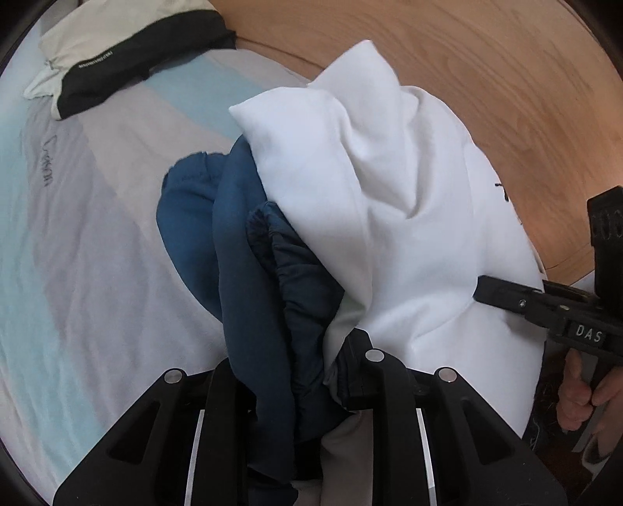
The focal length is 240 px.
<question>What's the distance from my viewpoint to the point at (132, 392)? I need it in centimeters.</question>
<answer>About 11 centimeters.</answer>
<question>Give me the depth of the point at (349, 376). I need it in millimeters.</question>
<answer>About 79 millimeters.</answer>
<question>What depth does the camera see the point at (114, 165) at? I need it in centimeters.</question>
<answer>About 18 centimeters.</answer>
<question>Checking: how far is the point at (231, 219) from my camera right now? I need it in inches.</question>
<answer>About 4 inches.</answer>
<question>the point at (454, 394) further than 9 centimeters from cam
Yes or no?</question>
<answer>No.</answer>
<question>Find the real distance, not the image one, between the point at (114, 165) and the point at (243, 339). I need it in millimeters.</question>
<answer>About 253 millimeters.</answer>
